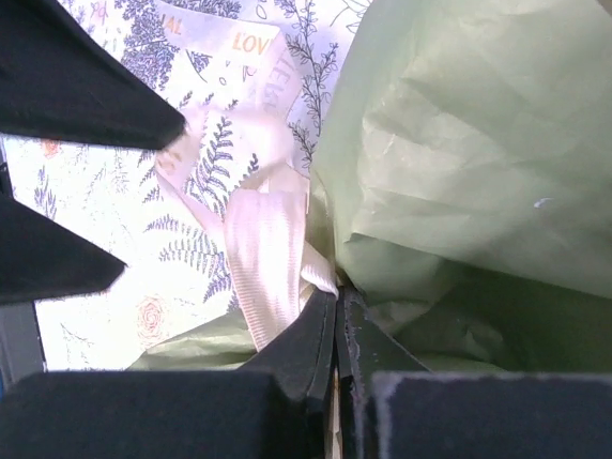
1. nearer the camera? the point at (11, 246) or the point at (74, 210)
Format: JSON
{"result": "point at (11, 246)"}
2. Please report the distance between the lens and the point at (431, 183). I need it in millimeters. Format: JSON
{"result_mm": 105}
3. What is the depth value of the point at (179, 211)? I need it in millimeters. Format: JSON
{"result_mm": 280}
